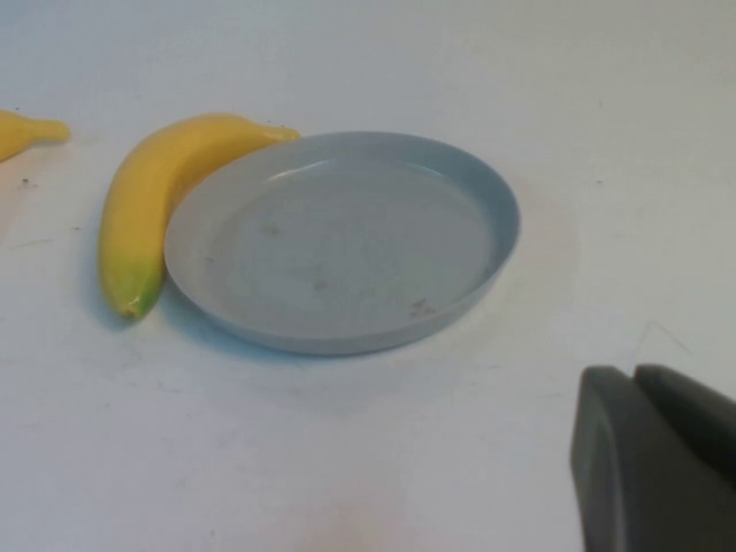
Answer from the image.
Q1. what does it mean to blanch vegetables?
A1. Boil briefly, then chill in ice water

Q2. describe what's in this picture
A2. A shallow round dish sits on a pale surface with a banana against its left side, another yellow item partly in view at the left edge, and a dark gripper at the lower right.

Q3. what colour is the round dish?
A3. The round dish is grey.

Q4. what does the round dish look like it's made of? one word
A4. Plastic

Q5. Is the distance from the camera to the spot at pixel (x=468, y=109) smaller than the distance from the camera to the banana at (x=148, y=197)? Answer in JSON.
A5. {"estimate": false}

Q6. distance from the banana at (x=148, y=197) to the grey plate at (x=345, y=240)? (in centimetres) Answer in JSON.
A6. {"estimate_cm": 10.7}

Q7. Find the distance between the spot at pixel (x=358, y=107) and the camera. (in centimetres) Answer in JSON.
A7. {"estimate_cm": 50.0}

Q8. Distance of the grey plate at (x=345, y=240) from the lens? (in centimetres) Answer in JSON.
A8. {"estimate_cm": 37.3}

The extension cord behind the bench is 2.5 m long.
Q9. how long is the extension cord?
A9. 2.5 m

